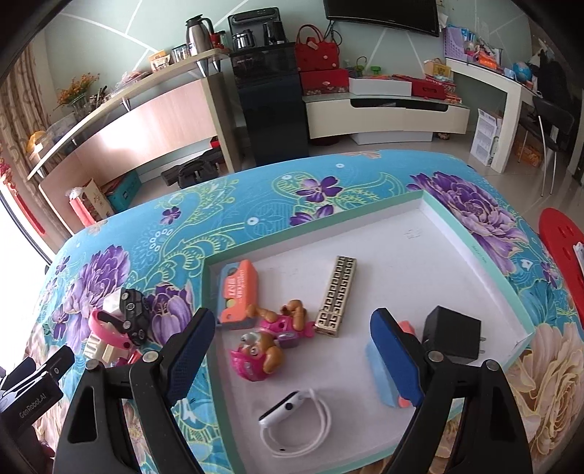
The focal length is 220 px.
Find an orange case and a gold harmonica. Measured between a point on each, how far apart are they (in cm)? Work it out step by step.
Orange case: at (239, 287), depth: about 21.1 cm
Gold harmonica: at (338, 295), depth: about 19.6 cm
Difference in the image plane: about 9.2 cm
Depth difference = 21.1 - 19.6 = 1.5 cm
Distance = sqrt(difference in the image plane^2 + depth difference^2) = sqrt(9.2^2 + 1.5^2) = 9.3 cm
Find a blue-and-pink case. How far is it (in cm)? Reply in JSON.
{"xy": [386, 382], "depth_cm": 13.6}
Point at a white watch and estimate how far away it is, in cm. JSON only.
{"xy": [292, 420], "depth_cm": 14.3}
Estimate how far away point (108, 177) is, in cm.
118.4
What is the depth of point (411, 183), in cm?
30.2
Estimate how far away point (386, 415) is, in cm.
13.1
